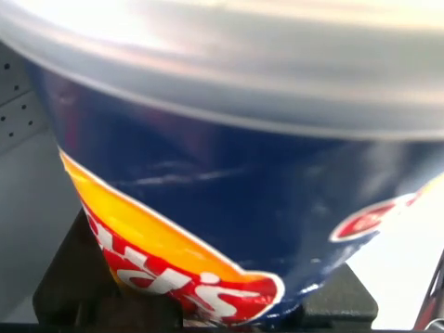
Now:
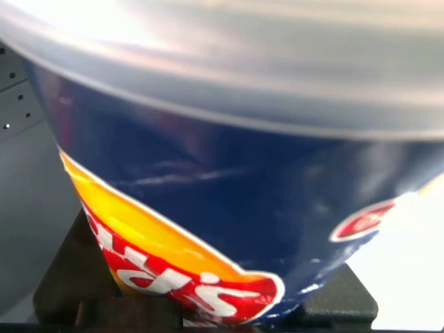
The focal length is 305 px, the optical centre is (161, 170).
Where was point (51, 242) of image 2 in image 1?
[17, 272]
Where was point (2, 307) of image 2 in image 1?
out of view
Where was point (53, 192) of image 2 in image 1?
[18, 221]
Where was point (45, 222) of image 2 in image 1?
[11, 252]
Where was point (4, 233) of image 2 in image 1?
out of view
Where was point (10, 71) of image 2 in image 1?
out of view
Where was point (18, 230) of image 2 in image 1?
out of view
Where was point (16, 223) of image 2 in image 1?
out of view
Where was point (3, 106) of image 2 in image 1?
out of view
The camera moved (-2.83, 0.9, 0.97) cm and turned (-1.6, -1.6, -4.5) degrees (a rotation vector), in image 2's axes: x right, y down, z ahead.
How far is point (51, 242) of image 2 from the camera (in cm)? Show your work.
Same point in image 1: (17, 272)
Lens distortion: small
With the camera's turn undone = (17, 272) rotated by (1.6, 1.6, 4.5) degrees = (21, 250)
Disparity in x = 21 - 51 = -30 px
Pixels from centre = 21 - 161 = -140 px
Depth = (focal length × move right - pixels from centre × move ahead) / disparity = (305 × (-2.83) - (-140) × 0.97) / (-30) = (-863.15 - (-135.8)) / (-30) = -727.35 / (-30) = 24.2 cm
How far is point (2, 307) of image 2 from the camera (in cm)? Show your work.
Same point in image 1: out of view, so can't triangulate
Estimated depth ≈ 20.6 cm
